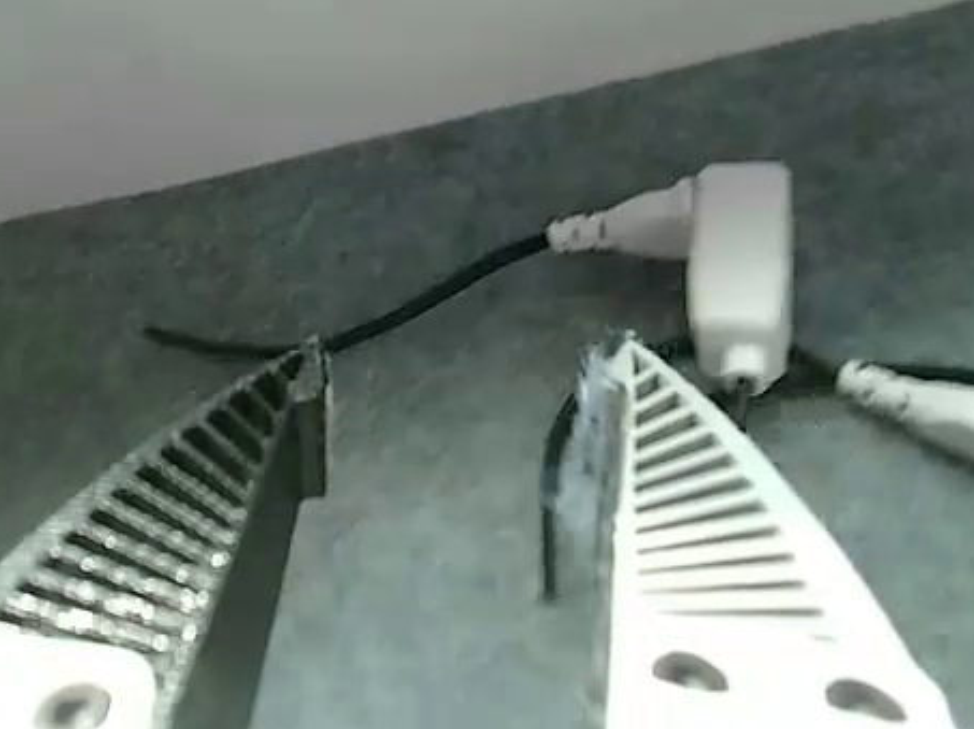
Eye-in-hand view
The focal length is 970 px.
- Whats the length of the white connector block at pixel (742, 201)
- 52 millimetres.
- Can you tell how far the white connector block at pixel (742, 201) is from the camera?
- 227 millimetres.
